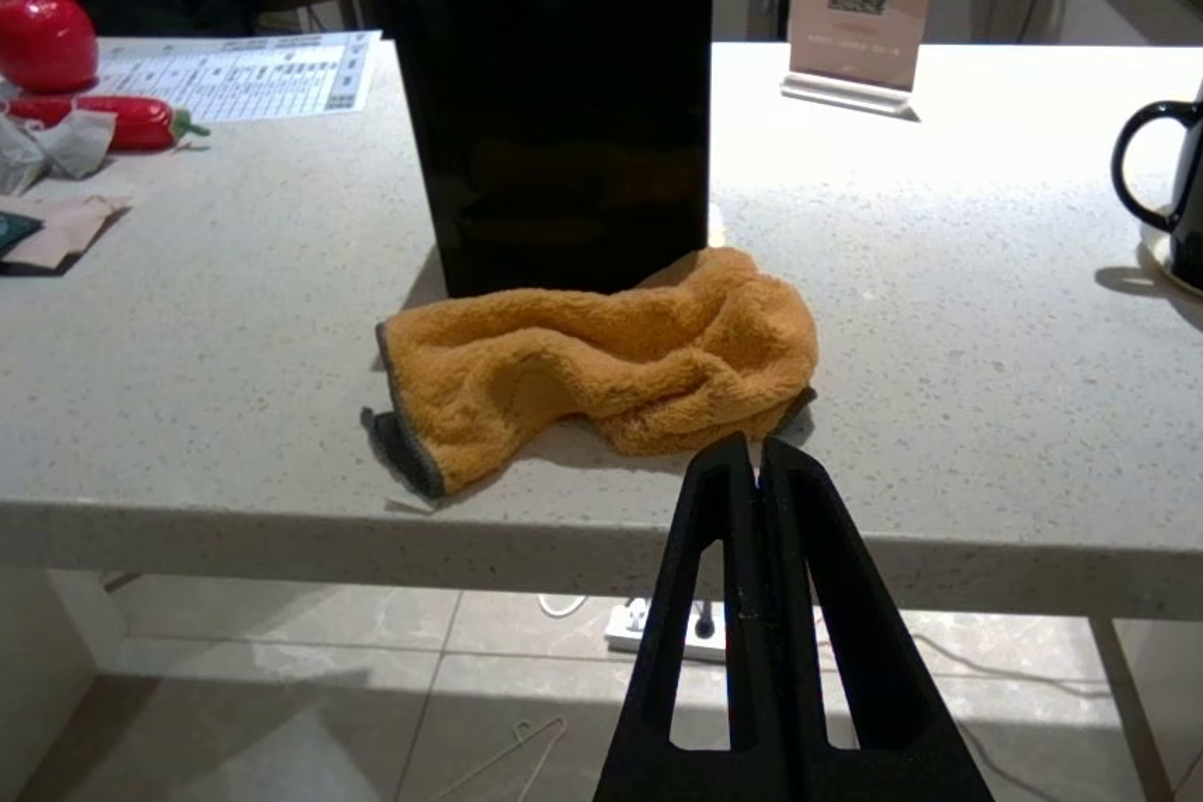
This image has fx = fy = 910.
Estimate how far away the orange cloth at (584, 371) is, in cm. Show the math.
Physical span ≈ 17.0 cm
Opposite edges: (394, 407), (815, 329)
Span in the image = √((815 - 394)² + (407 - 329)²) = 428 px
Distance = focal length × physical span / span in the image = 910 × 17.0 / 428 = 36.1 cm
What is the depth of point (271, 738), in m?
1.421
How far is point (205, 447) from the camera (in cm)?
37.1
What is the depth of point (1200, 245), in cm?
44.6
